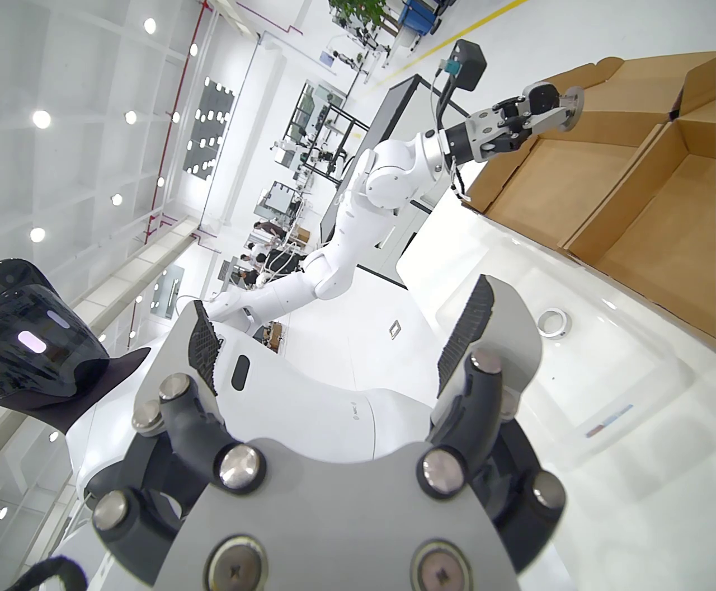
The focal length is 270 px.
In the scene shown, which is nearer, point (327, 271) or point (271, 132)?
point (327, 271)

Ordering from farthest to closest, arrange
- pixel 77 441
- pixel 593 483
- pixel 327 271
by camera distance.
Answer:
pixel 327 271, pixel 77 441, pixel 593 483

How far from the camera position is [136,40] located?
332.4cm

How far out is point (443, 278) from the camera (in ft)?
2.396

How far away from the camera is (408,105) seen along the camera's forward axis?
92.4cm

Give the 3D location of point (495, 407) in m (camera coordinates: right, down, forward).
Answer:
(0.039, 0.030, 0.065)

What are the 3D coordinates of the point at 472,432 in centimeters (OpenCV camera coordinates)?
(3.1, 3.4, 6.2)

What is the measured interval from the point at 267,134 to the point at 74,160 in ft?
10.233

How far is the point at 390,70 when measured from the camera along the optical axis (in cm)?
463.5

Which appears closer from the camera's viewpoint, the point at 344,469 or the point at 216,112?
the point at 344,469

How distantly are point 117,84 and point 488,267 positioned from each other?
5227 mm

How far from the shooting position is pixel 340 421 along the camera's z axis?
0.482 m

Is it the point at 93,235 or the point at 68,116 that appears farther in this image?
the point at 93,235

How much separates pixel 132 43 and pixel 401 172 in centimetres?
520.5

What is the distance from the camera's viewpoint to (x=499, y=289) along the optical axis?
0.286ft

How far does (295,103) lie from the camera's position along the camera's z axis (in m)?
5.167

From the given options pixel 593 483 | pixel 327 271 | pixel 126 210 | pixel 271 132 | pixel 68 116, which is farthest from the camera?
pixel 271 132

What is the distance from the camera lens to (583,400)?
1.109 ft

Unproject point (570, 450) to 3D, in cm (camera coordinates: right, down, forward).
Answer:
(30.5, 21.4, 32.9)

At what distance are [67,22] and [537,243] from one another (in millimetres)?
4706

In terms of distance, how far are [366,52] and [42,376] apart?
250.13 inches

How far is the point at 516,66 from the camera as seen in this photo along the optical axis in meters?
1.890

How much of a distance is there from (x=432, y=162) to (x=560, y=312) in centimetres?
30.5
